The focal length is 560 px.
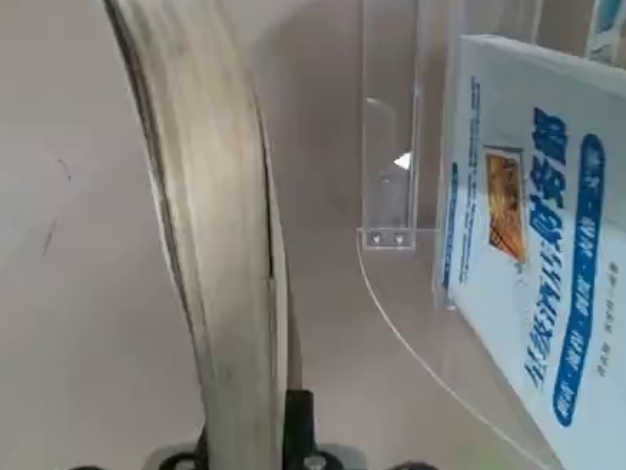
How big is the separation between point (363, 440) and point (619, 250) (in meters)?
0.466

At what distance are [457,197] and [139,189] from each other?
0.915ft

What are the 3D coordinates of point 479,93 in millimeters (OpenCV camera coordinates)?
(90, -77, 301)

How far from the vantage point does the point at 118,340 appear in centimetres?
56.6

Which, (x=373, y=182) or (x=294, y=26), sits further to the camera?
(x=373, y=182)

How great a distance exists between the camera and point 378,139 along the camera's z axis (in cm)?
44.6

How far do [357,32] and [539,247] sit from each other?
0.230 m

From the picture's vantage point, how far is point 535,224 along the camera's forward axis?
0.257m

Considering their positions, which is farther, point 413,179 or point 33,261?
point 33,261

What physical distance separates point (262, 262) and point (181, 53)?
39mm

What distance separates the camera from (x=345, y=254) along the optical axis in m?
0.499

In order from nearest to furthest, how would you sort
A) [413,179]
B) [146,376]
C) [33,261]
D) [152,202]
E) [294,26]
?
[294,26] → [413,179] → [152,202] → [33,261] → [146,376]

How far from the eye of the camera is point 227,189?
0.317ft

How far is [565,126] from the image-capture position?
0.219 meters

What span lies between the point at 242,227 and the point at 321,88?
0.352m

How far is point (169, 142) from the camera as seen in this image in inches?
3.66

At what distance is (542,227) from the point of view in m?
0.251

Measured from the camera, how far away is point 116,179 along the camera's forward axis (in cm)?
48.2

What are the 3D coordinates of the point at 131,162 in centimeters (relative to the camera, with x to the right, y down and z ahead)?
(-15.7, -6.3, 47.3)

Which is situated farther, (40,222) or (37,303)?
(37,303)

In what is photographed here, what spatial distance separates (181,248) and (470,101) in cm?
25.5

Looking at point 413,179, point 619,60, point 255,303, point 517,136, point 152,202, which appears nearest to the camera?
point 255,303

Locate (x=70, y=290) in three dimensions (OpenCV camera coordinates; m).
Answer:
(-0.239, 0.054, 0.542)
